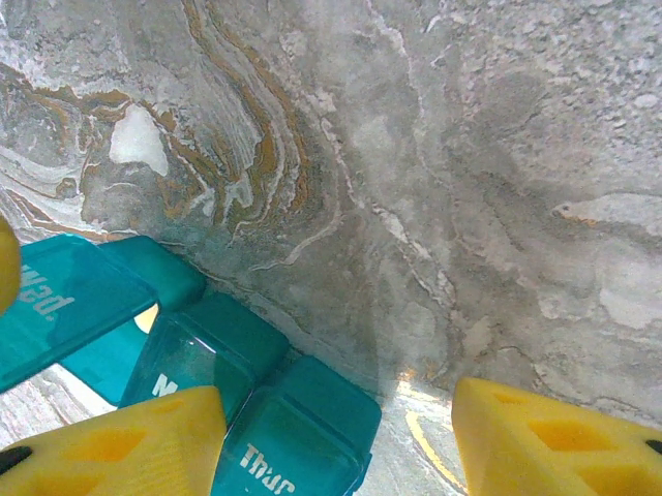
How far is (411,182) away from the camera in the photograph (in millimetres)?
91

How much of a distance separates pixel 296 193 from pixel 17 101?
0.101 m

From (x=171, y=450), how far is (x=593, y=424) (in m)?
0.072

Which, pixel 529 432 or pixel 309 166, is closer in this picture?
pixel 529 432

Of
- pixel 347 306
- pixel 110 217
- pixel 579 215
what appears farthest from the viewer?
pixel 110 217

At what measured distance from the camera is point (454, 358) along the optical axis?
0.314ft

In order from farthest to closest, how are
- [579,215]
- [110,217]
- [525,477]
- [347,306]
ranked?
[110,217] > [347,306] > [579,215] > [525,477]

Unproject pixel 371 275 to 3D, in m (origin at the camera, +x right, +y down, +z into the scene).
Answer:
(0.010, 0.007, 0.099)

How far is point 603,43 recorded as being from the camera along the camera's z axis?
75mm

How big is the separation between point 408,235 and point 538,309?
33mm

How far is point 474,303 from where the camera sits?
92 millimetres

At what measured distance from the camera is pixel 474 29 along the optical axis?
0.081 meters

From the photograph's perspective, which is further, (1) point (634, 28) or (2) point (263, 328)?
(2) point (263, 328)

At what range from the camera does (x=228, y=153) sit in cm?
10.6

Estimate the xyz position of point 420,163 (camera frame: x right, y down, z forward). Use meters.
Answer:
(0.020, -0.019, 0.090)

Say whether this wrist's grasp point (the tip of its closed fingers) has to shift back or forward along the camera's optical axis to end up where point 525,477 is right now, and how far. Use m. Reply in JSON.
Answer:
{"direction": "back", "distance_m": 0.033}

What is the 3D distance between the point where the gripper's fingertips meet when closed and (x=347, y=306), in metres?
0.023

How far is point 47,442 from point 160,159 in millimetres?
74

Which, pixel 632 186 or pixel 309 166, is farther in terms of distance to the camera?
pixel 309 166

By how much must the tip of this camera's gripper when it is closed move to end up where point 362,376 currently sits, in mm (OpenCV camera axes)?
(7, -2, 12)

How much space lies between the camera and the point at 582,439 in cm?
6.9

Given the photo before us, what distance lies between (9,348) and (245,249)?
0.177ft

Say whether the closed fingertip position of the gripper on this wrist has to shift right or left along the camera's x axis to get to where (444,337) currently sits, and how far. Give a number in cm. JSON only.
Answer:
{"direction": "right", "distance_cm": 2.5}

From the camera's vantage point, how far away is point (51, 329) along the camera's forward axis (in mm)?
79

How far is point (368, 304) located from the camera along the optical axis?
3.96 inches

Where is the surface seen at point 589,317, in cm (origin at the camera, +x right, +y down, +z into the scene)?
(5.4, 1.5, 8.4)
